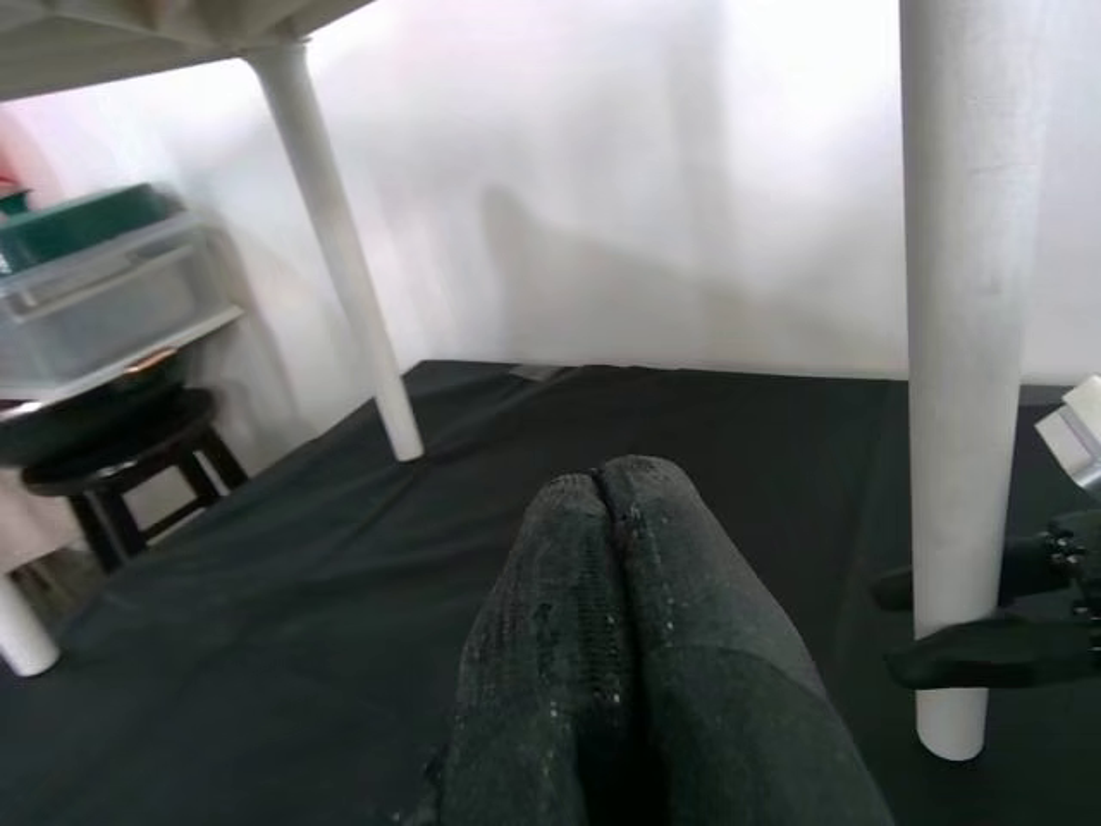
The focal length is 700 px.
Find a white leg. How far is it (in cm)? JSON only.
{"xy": [281, 64], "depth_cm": 49.0}
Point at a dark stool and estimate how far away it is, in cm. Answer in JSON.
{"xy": [169, 437], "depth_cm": 96.4}
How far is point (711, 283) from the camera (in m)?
0.65
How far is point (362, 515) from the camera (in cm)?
64.8
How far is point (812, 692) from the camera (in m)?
0.06
